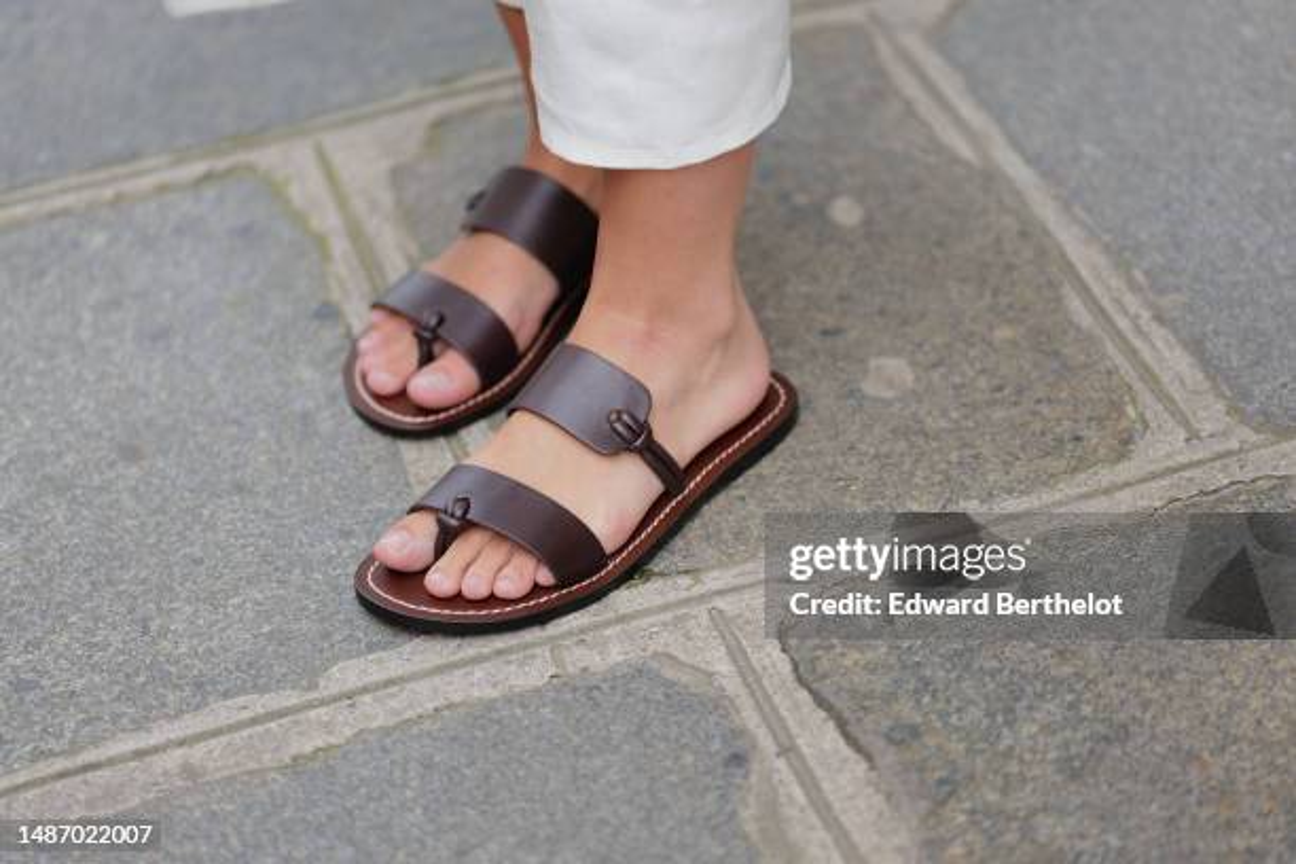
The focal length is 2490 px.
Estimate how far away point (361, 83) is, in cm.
156.5
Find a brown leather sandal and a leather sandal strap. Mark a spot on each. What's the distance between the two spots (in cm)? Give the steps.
Brown leather sandal: at (547, 522), depth ≈ 119.6 cm
Leather sandal strap: at (513, 519), depth ≈ 119.5 cm
Gap in the image plane ≈ 1.6 cm
Depth gap = 119.6 - 119.5 = 0.1 cm
Distance = sqrt(gap in the image plane^2 + depth gap^2) = sqrt(1.6^2 + 0.1^2) = 1.6 cm
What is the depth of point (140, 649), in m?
1.205
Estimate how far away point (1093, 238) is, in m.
1.374
